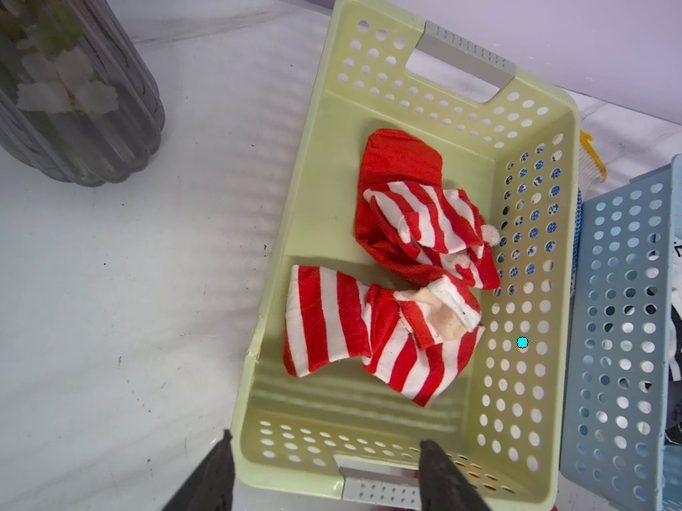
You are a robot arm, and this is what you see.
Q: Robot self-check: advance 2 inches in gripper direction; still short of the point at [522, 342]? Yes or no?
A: yes
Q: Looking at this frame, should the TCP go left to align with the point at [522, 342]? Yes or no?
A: no
